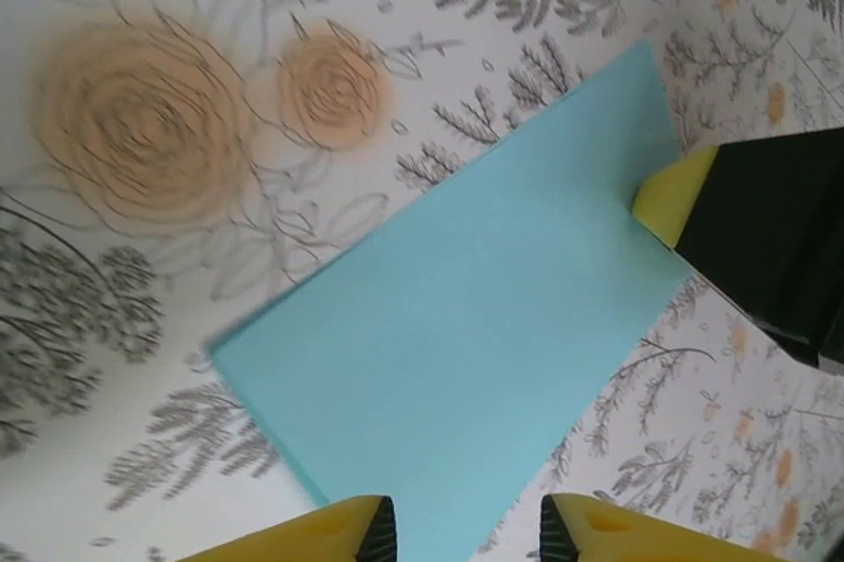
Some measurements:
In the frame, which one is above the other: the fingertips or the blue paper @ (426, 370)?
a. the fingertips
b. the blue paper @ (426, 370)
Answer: b
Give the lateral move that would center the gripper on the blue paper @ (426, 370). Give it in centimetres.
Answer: 1.1 centimetres to the left
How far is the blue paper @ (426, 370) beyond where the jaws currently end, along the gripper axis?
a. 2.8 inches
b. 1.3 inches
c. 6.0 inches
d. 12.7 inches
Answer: a
